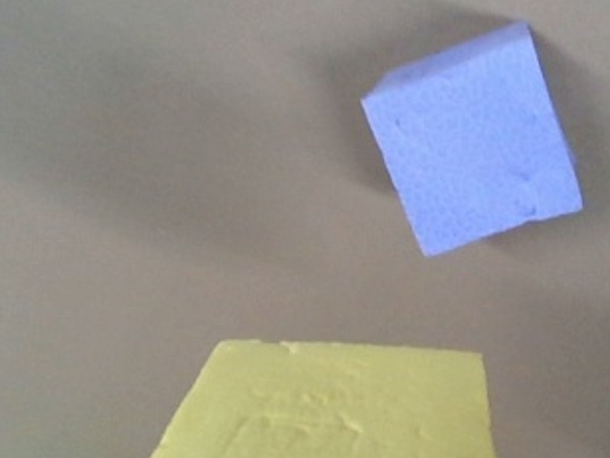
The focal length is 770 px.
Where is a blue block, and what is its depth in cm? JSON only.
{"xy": [464, 123], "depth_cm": 25.5}
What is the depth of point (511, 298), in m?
0.34
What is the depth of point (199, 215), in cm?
35.4
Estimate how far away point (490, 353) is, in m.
0.35
